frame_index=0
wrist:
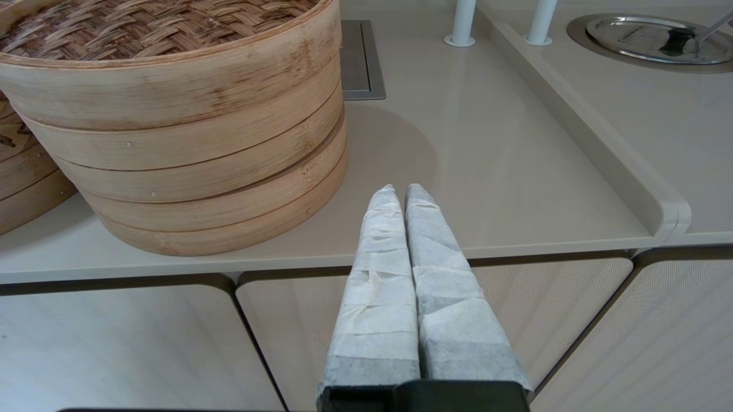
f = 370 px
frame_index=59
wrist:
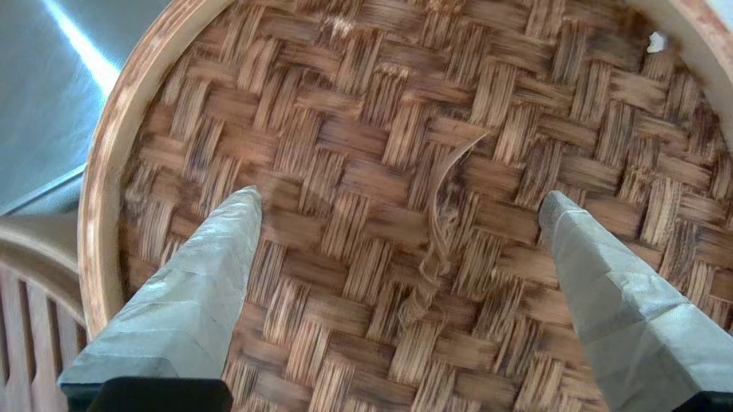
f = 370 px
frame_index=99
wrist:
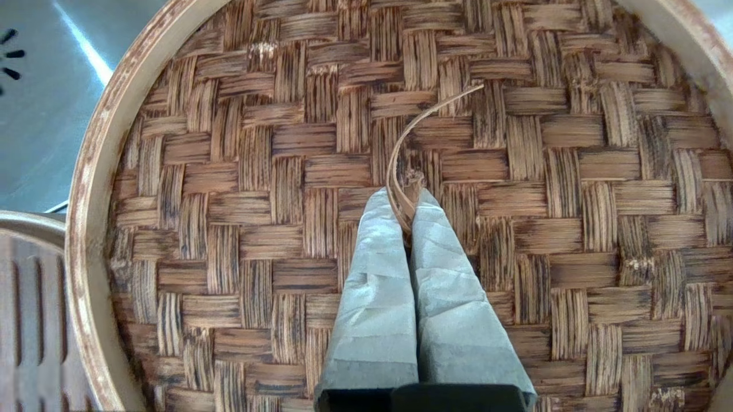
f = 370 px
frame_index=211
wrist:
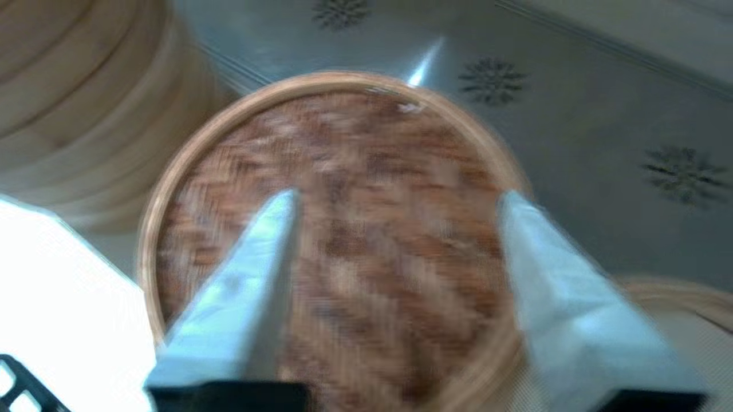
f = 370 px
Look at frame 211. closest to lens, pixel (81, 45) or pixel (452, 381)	Pixel (452, 381).
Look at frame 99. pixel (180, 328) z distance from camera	158mm.
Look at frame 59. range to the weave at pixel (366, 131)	146mm.
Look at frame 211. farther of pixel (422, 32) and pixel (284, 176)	Pixel (422, 32).
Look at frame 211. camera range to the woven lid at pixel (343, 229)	257mm.
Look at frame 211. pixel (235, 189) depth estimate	280mm.
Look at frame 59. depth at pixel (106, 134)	148mm.
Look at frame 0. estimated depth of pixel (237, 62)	229mm.
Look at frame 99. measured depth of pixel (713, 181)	141mm.
